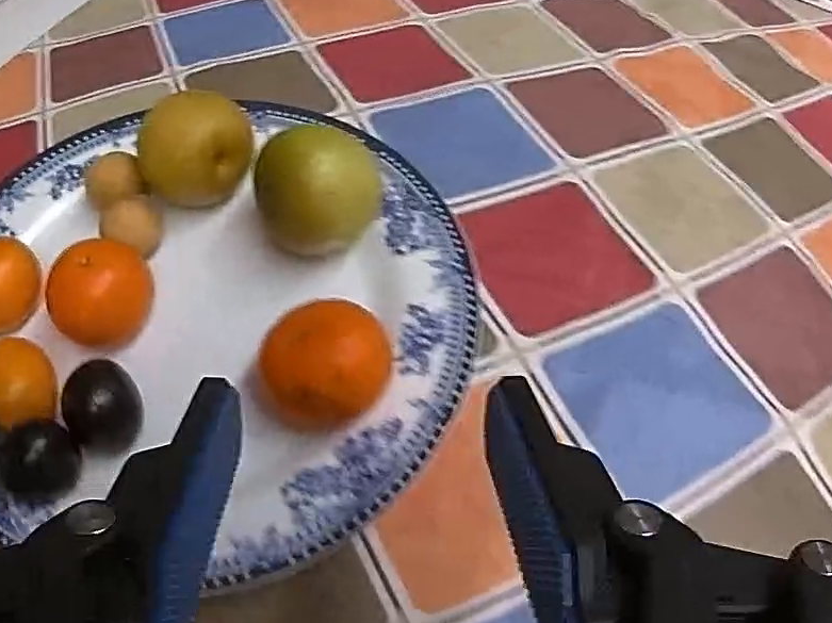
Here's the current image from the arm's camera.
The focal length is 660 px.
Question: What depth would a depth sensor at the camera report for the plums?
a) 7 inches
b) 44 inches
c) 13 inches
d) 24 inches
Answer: a) 7 inches

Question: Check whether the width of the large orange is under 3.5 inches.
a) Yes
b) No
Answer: a) Yes

